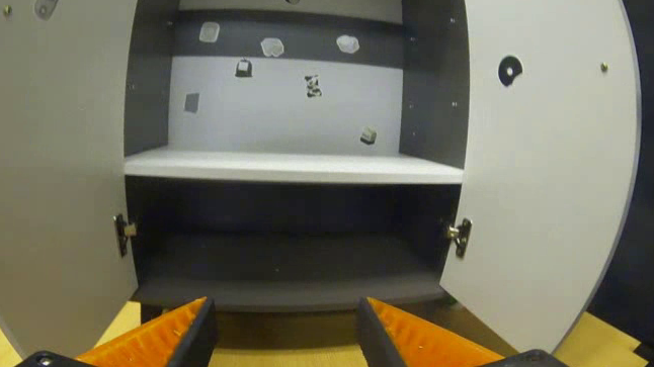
Tell me how far it is between pixel [399, 94] and pixel [313, 73]. Measure in centimetres. A rough figure will do.
My estimate is 20 centimeters.
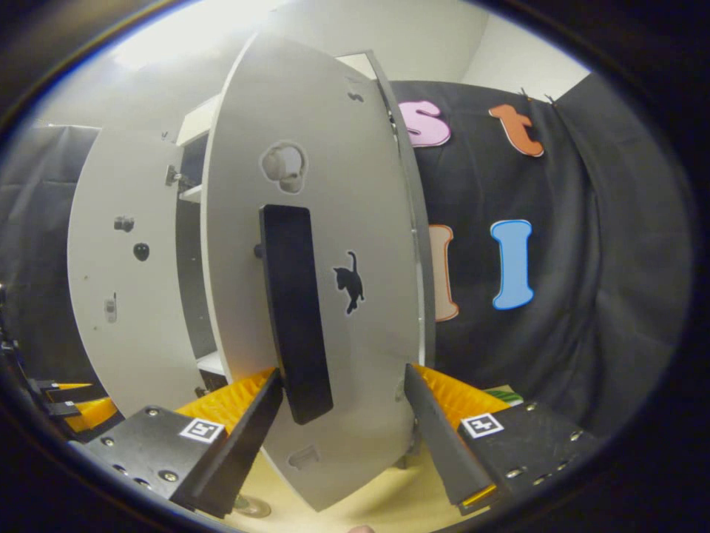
Tell me how far it is between pixel [495, 247] and pixel [417, 127]. Measure in centimetres. A rough figure will do.
My estimate is 47 centimeters.
